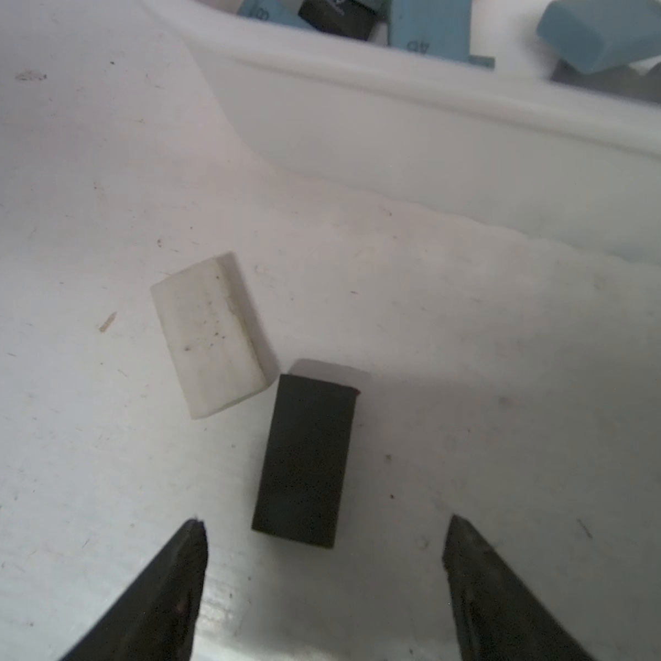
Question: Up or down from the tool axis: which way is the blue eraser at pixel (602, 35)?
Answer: up

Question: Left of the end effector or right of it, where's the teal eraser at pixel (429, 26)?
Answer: right

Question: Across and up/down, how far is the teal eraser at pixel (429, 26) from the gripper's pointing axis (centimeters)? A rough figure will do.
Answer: right: 3 centimeters; up: 11 centimeters

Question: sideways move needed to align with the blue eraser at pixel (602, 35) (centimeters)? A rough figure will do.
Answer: right: 9 centimeters

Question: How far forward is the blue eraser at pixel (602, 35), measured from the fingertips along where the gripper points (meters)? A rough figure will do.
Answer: about 0.08 meters

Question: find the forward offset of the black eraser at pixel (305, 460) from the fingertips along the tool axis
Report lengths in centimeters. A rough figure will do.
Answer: about 2 centimeters

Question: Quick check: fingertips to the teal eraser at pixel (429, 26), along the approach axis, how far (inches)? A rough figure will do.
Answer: about 3 inches

